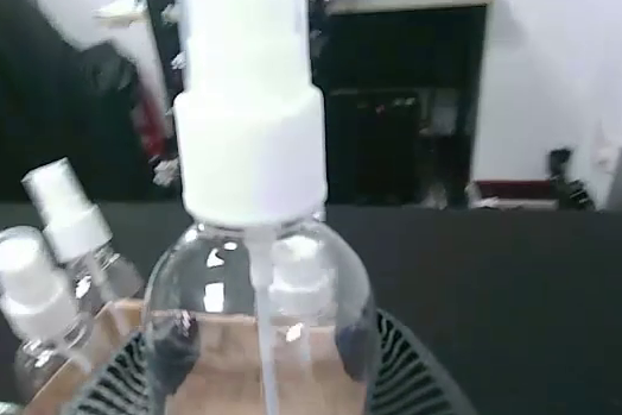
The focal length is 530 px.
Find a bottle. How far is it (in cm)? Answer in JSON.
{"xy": [77, 231], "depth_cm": 24.8}
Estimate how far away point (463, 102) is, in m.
1.749
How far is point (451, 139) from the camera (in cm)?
183.2
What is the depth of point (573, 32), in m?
1.538
